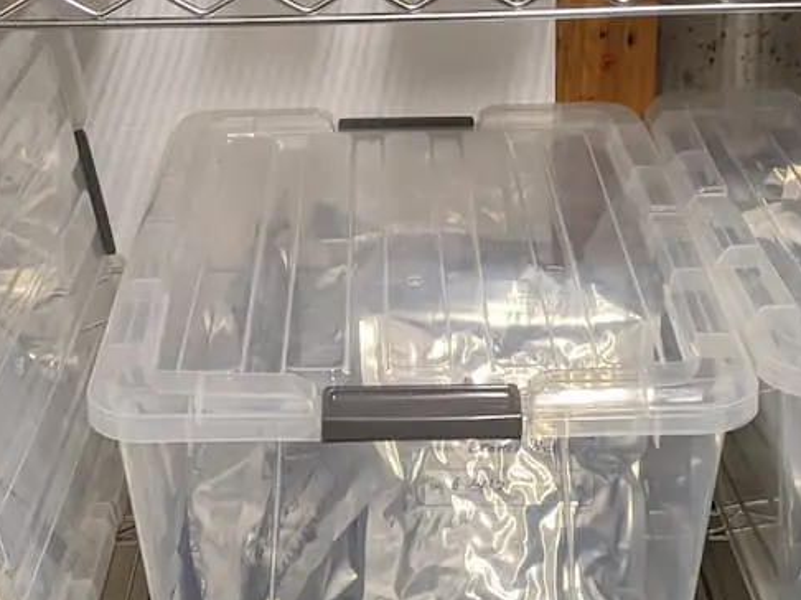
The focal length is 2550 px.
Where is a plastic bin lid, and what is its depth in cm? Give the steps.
Position in the image: (414, 289)
Opposite edges: (117, 295), (711, 282)
Apparent span = √((711 - 117)² + (295 - 282)²) = 594 px
True span ≈ 37.2 cm
Depth = focal length · true span / apparent span = 2550 · 37.2 / 594 = 159.7 cm
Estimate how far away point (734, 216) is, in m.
1.655
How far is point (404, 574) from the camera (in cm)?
154.3
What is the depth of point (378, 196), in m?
1.722
